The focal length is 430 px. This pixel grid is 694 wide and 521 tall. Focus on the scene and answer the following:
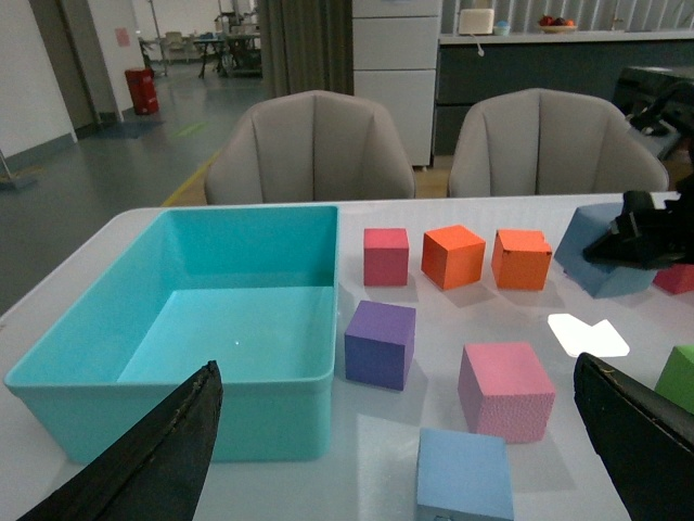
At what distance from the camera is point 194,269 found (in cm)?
60.9

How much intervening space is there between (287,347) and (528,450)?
258 mm

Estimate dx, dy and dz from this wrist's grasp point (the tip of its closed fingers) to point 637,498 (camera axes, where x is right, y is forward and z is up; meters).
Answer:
(0.046, -0.021, -0.022)

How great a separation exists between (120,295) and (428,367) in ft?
1.086

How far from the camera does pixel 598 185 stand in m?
1.000

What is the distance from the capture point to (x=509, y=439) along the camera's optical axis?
36.2 cm

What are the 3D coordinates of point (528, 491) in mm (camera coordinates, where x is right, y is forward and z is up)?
(141, 332, -174)

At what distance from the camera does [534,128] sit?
1022 mm

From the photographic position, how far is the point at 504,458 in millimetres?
286

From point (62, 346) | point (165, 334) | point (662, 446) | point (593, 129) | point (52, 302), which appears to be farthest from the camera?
point (593, 129)

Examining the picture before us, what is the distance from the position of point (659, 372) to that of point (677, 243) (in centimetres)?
15.2

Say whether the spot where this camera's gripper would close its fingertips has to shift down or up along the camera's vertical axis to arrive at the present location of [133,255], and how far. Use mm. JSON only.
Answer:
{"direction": "up", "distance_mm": 34}

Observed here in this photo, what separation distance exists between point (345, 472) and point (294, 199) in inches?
31.64

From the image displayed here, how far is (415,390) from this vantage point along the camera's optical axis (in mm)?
426

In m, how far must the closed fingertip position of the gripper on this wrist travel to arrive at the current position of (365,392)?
0.338

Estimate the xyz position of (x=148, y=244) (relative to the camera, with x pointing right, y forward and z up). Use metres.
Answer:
(-0.237, 0.515, 0.026)

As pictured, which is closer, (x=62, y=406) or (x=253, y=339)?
(x=62, y=406)

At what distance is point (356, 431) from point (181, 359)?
0.211 meters

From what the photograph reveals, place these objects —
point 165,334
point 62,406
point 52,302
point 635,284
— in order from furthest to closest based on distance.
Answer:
point 52,302
point 165,334
point 635,284
point 62,406

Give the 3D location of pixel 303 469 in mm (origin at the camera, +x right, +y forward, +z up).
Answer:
(-36, 355, -166)

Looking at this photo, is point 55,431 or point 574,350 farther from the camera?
point 574,350

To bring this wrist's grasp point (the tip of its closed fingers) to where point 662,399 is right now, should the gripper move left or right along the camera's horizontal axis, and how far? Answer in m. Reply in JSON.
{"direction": "right", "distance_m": 0.050}

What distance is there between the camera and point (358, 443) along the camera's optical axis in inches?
14.75

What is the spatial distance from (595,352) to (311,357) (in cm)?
30.8

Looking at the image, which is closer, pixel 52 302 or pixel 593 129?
pixel 52 302

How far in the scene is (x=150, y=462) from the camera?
7.0cm

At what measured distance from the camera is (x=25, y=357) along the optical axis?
1.051ft
